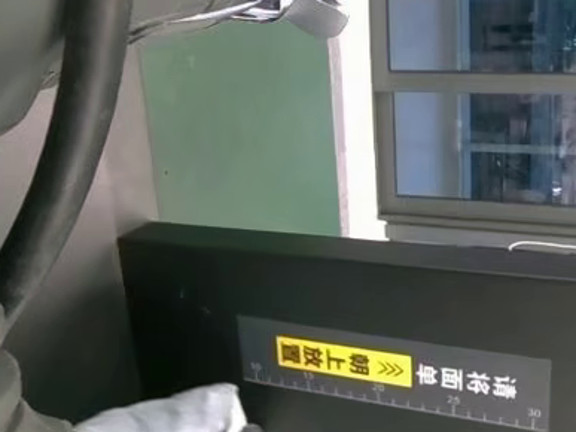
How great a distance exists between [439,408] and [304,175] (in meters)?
0.43

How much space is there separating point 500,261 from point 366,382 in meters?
0.12

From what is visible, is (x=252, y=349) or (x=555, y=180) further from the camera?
(x=555, y=180)

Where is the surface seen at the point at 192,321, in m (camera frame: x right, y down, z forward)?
(-0.063, 0.073, 0.480)

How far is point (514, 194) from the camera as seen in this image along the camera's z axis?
8.288 feet

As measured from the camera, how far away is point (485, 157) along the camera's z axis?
2.55 metres

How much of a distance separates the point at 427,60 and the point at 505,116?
401 mm

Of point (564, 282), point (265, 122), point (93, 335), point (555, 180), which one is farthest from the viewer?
point (555, 180)

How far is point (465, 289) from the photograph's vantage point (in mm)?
373

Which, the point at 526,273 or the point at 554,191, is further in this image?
the point at 554,191

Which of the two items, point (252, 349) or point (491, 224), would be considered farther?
point (491, 224)

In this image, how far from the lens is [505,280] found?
1.177 feet

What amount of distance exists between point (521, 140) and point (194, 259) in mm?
2237

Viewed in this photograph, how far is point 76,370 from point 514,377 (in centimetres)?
28.8

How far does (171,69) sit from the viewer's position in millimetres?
543

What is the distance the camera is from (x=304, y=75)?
763 mm

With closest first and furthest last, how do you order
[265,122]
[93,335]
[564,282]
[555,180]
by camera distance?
[564,282]
[93,335]
[265,122]
[555,180]

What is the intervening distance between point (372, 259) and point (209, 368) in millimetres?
158

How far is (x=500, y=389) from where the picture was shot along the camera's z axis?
379 millimetres

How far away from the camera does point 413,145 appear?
2732 millimetres

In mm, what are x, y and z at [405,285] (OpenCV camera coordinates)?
(72, 42, 391)

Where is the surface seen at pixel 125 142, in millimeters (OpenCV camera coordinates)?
(-113, -54, 493)

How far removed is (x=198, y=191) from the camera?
0.59m
